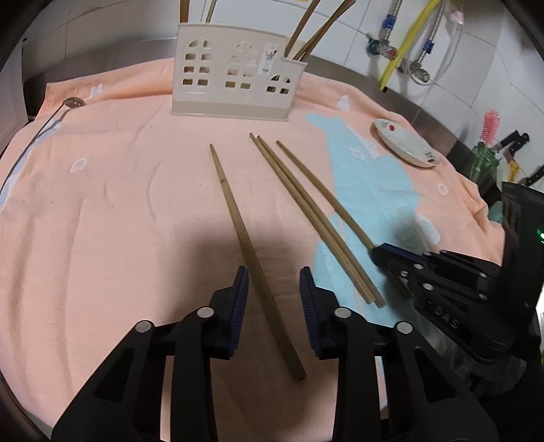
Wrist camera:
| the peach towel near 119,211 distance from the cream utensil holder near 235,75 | 22.7 cm |
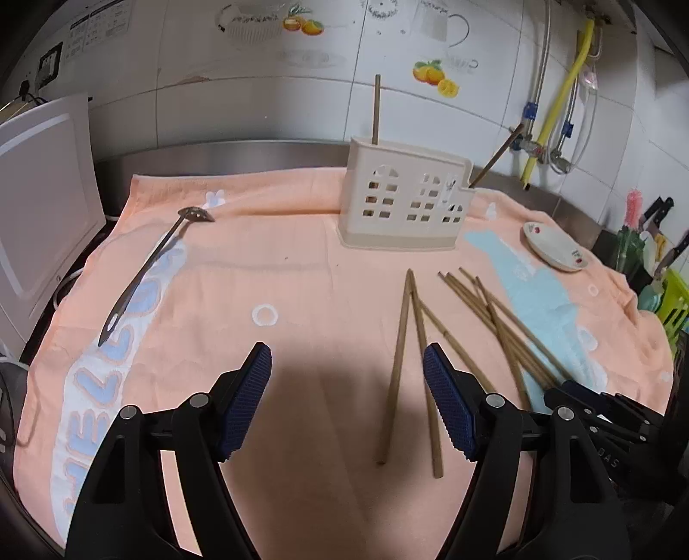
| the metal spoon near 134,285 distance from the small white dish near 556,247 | 79.3 cm |
